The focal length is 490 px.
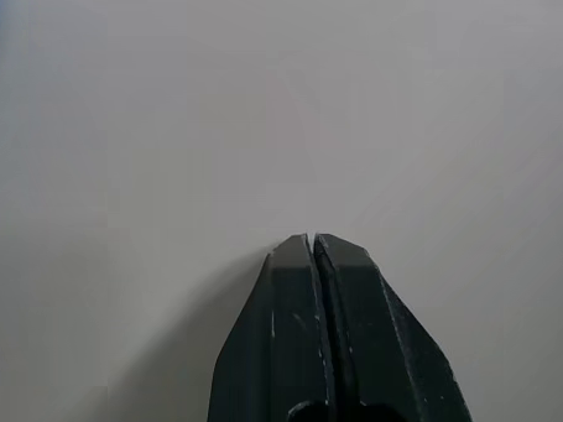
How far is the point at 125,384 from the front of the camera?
3.44 inches

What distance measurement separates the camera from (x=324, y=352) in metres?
0.065

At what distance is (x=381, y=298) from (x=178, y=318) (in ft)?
0.131

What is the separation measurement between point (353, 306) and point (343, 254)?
1.5 centimetres

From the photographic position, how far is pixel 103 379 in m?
0.087

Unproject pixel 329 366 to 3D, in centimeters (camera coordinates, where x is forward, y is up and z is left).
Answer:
(6.3, -2.0, -0.6)

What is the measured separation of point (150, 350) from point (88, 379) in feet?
0.038

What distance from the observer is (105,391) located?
0.087m

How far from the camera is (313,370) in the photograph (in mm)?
62

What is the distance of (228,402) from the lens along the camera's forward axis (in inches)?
2.38

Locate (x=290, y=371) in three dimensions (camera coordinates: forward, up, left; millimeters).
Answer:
(61, -20, -1)

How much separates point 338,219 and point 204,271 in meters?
0.030

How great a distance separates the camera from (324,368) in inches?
2.45

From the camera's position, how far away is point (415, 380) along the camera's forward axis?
6.1cm

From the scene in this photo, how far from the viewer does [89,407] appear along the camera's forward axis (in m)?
0.085

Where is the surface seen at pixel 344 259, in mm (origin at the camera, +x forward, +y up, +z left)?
(81, -8, -10)
